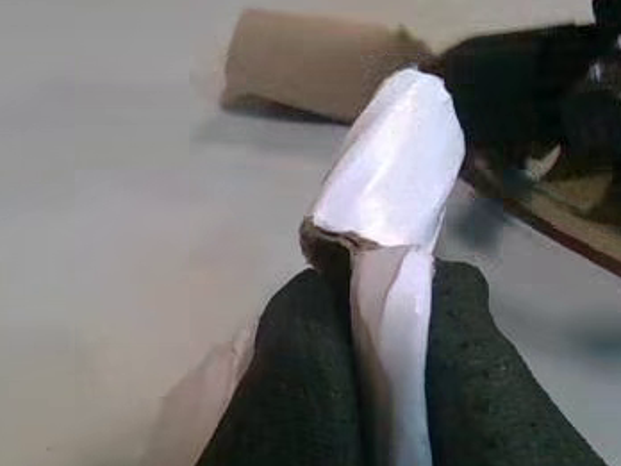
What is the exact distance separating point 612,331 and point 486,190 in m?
0.06

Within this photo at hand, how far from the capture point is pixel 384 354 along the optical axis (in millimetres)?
68

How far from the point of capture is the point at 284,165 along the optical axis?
226 mm

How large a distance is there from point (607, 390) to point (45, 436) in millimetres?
125

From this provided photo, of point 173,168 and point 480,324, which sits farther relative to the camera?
point 173,168

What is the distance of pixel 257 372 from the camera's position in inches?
2.73

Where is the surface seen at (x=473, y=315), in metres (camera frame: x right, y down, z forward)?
(0.016, 0.008, 0.073)

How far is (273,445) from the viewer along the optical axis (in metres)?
0.06

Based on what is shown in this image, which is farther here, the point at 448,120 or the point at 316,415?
the point at 448,120

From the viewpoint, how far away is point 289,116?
24.5 centimetres

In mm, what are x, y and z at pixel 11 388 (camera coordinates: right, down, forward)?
(-66, 35, 160)

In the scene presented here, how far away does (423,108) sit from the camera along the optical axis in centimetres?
9.1

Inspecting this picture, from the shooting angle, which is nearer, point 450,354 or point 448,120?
point 450,354

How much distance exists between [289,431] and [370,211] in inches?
1.07

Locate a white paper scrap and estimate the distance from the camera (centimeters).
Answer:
[393,177], 8.3 centimeters

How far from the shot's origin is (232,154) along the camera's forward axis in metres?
0.23

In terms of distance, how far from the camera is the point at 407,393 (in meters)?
0.07

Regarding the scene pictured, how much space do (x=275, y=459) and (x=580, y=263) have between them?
0.16m
